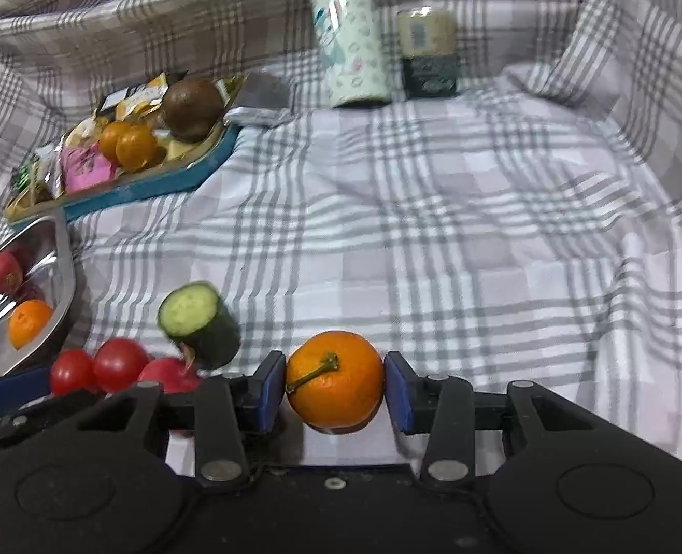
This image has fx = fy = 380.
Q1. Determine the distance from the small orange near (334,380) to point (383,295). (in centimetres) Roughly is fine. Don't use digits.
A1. Eight centimetres

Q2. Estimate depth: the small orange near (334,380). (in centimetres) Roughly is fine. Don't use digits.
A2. Thirteen centimetres

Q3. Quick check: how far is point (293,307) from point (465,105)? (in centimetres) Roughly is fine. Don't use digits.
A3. Twenty-five centimetres

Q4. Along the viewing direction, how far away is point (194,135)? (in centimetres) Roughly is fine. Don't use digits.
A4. Thirty-two centimetres

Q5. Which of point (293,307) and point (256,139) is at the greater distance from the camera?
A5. Point (256,139)

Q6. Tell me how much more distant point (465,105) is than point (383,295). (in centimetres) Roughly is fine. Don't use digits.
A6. Twelve centimetres

